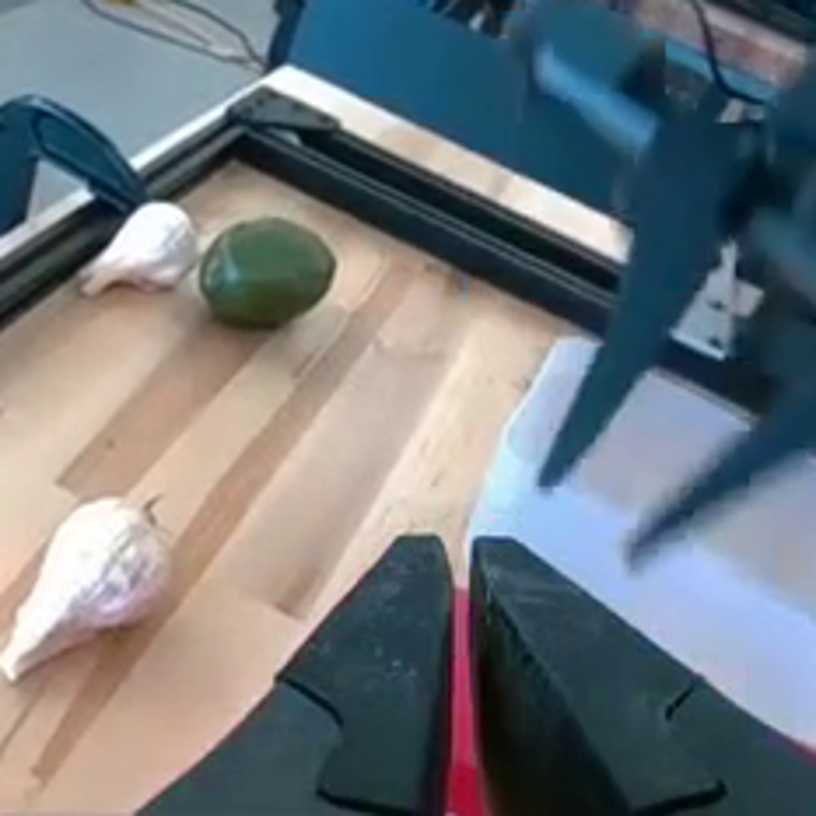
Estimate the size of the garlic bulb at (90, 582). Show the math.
True size ≈ 7.0 cm
Edges: (2, 671), (153, 520)
Size in pixels = √((153 − 2)² + (671 − 520)²) = 214 px
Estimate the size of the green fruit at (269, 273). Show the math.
True size ≈ 6.8 cm
Edges: (201, 273), (334, 273)
Size in pixels = 334 − 201 = 133 px
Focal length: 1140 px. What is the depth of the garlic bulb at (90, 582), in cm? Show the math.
Depth = focal length × true size ÷ size in pixels = 1140 × 7.0 ÷ 214 = 37.3 cm
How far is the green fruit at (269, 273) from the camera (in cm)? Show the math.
Depth = focal length × true size ÷ size in pixels = 1140 × 6.8 ÷ 133 = 58.3 cm
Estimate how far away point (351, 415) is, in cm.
55.5
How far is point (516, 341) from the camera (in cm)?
66.5
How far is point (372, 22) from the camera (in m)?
1.666
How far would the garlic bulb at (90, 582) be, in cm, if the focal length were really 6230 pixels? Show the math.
Depth = focal length × true size ÷ size in pixels = 6230 × 7.0 ÷ 214 = 203.8 cm
